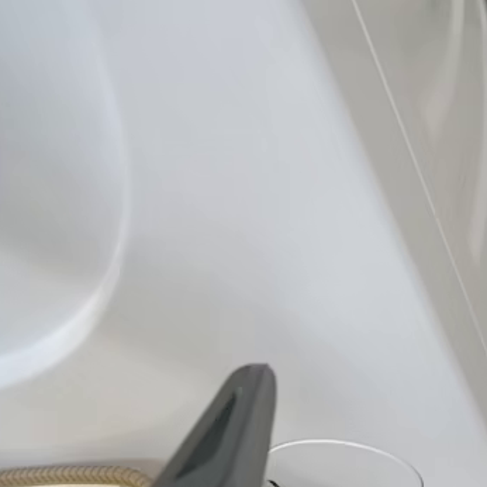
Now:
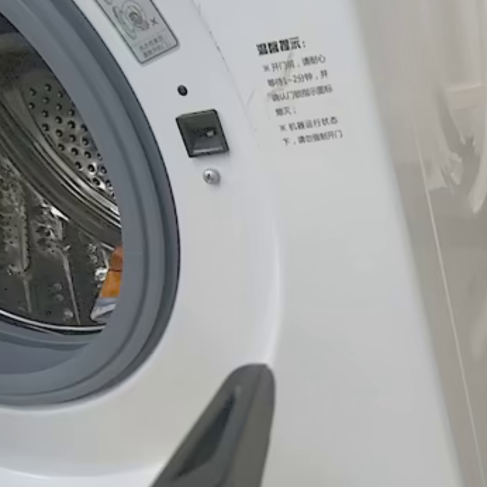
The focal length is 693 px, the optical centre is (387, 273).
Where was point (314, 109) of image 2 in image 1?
out of view
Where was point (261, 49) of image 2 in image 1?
out of view
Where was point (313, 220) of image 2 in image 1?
out of view
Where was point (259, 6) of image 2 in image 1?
out of view
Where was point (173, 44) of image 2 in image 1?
out of view
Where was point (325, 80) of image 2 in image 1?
out of view
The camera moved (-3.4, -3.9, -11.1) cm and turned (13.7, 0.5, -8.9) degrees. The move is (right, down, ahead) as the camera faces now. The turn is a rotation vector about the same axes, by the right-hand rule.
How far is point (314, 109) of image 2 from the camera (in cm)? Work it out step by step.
Same point in image 1: out of view, so can't triangulate
Depth by eye ≈ 29.5 cm
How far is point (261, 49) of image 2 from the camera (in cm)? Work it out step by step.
Same point in image 1: out of view, so can't triangulate
Depth by eye ≈ 28.6 cm
